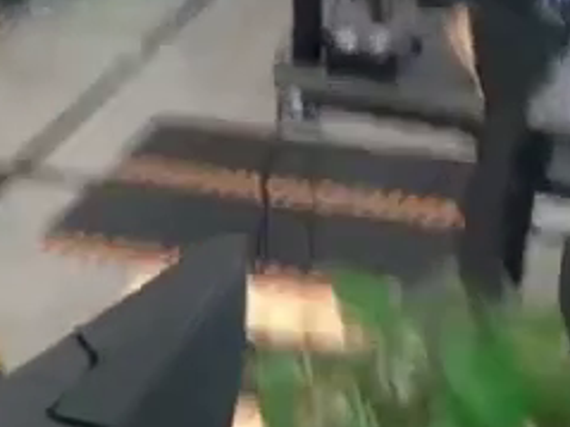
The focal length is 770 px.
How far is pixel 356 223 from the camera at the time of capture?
8.891ft

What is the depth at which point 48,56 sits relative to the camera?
4026 millimetres

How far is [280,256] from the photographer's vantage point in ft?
8.352

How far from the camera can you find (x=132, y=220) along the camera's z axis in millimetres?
2720

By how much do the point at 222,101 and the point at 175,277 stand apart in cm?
353.9

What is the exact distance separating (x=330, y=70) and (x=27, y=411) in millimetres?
1152

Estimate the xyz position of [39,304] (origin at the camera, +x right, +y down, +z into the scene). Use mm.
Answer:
(-712, 259, 2342)

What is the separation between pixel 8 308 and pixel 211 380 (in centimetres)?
238.0

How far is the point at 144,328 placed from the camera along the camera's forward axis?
3.08 inches

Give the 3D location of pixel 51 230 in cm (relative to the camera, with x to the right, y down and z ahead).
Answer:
(-78.1, 5.0, 267.5)

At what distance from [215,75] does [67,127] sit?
2.796 ft

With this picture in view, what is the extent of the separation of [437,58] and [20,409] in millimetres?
1217

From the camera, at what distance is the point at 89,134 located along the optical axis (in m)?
3.272

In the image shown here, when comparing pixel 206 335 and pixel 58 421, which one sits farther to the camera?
pixel 206 335

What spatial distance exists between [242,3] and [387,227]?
2.635m

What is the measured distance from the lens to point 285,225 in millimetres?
2693

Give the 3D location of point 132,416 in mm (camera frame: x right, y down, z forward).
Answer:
(-12, 16, 66)

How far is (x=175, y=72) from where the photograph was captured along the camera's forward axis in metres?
3.854

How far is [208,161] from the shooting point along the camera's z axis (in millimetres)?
3100
